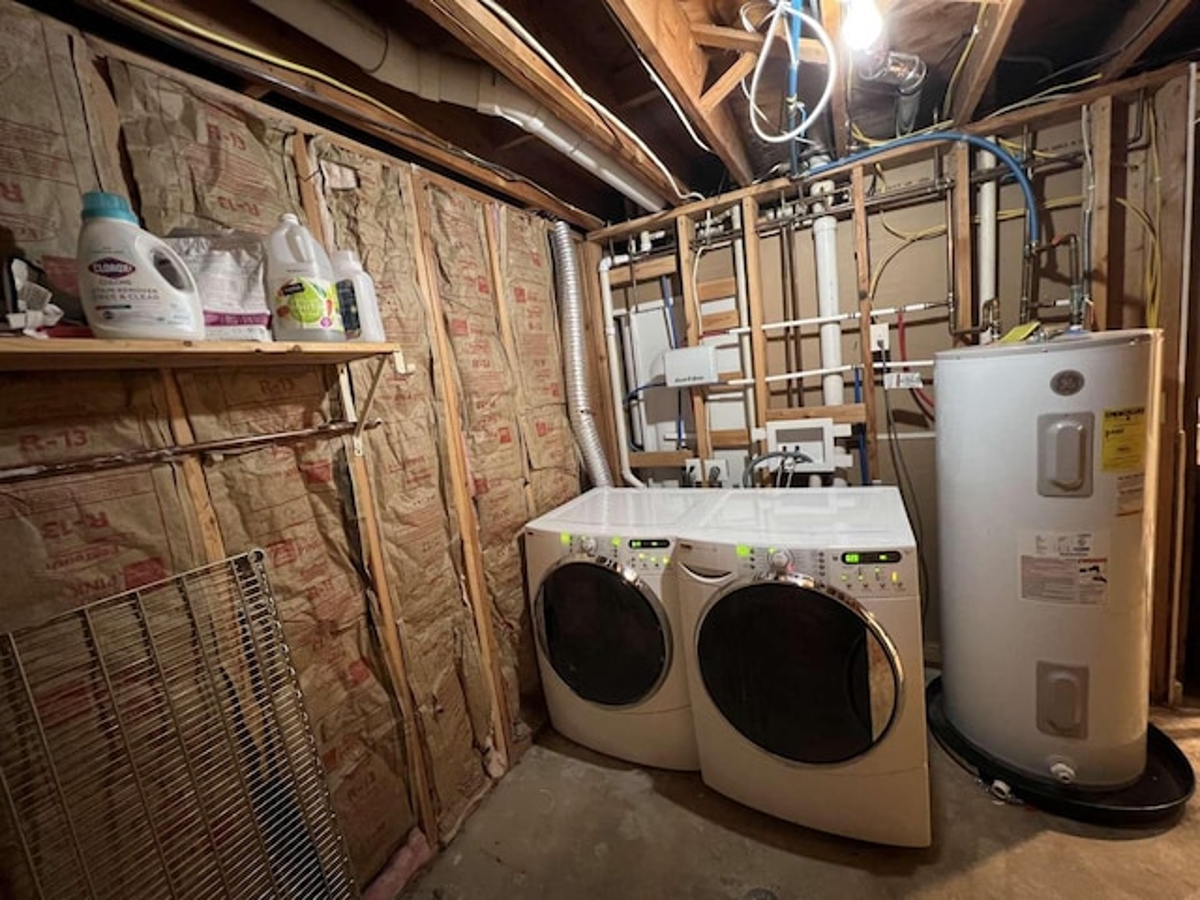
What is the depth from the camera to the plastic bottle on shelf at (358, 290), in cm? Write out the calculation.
Edges: (347, 249), (367, 341)
True span across the view: about 24.3 cm
Span in pixels = sqrt((367 - 347)^2 + (341 - 249)^2) = 94 px
Focal length: about 480 px
Distance from the camera = focal length * true span / span in pixels = 480 * 24.3 / 94 = 124.1 cm
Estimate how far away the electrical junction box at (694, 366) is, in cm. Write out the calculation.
Edges: (663, 367), (718, 367)
True span across the view: about 25.3 cm
Span in pixels = 718 - 663 = 55 px
Distance from the camera = focal length * true span / span in pixels = 480 * 25.3 / 55 = 220.8 cm
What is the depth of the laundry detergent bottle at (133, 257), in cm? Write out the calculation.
Edges: (118, 194), (118, 339)
True span across the view: about 24.2 cm
Span in pixels = 339 - 194 = 145 px
Distance from the camera = focal length * true span / span in pixels = 480 * 24.2 / 145 = 80.1 cm
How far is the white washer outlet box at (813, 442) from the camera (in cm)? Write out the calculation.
Edges: (765, 437), (851, 434)
True span across the view: about 37.6 cm
Span in pixels = sqrt((851 - 765)^2 + (437 - 434)^2) = 86 px
Distance from the camera = focal length * true span / span in pixels = 480 * 37.6 / 86 = 209.9 cm
